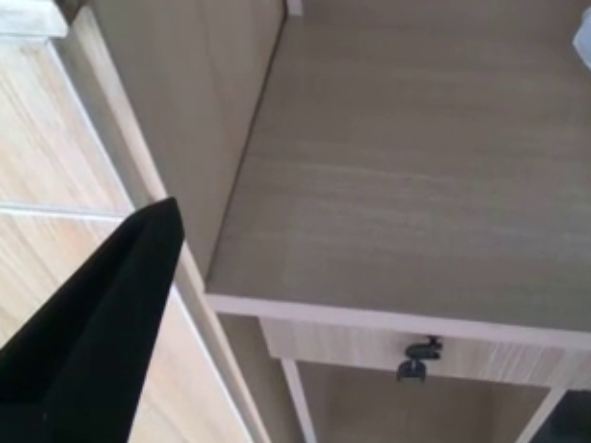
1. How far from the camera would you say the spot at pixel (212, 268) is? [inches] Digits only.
18.9
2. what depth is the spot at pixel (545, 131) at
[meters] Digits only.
0.535
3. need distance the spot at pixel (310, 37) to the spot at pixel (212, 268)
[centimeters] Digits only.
26.6
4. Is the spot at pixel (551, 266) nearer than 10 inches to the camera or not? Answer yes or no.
no
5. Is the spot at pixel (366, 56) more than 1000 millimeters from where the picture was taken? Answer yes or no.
no
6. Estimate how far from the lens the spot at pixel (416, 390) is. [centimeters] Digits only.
98.5
